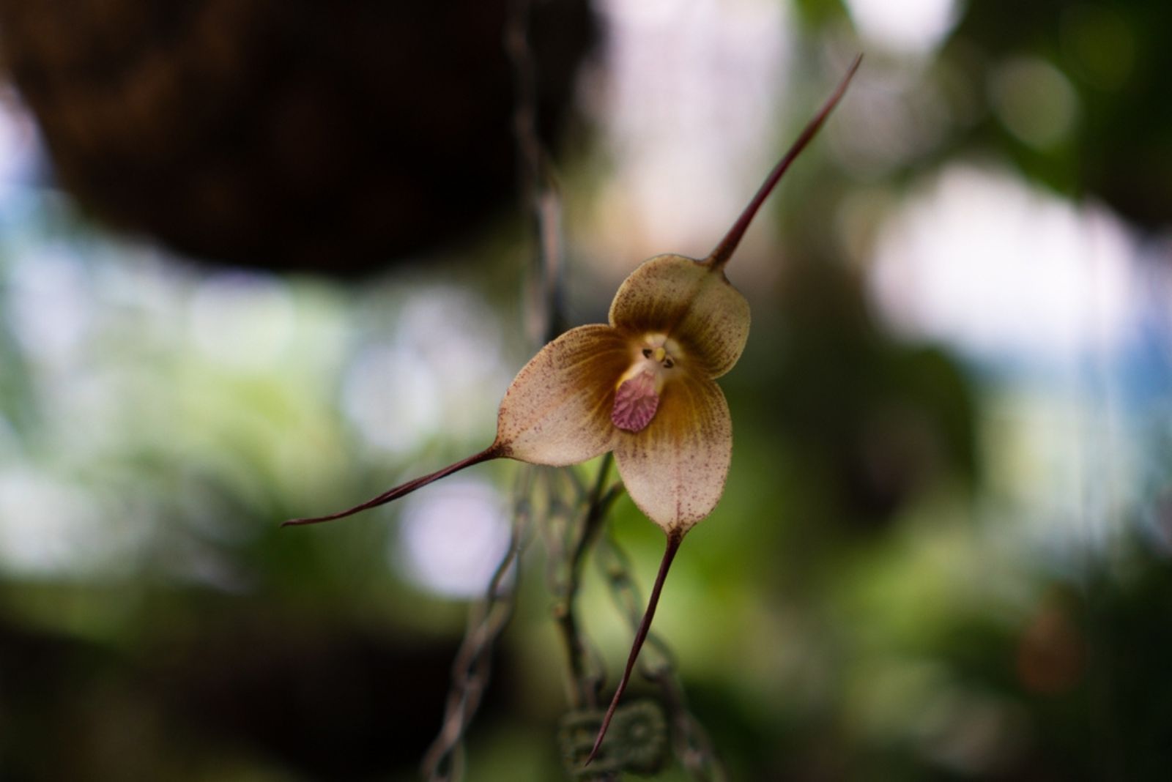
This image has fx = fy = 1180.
> How much distance separates the camera from the flower center near [642, 384]? In cm, please. Roughly is fine.
19 centimeters
> distance from the orchid petal near [679, 455] to the upper sepal near [685, 310]? In cm, please. Roughly is fine.
2 centimeters
> Is the camera more than 40 centimeters away from the upper sepal near [685, 310]? (Y/N)
N
> Along the viewing direction, how far away is point [691, 357]? In cm, please. Roughly is fine.
19 centimeters
> Can you tell how far the orchid petal near [679, 455] is from the camera? In cm, please. Roughly is fine.
19 centimeters
> How much is the distance from point [691, 357] to the flower center near [642, 384]? In cm, please. Roughly is fine.
1 centimeter
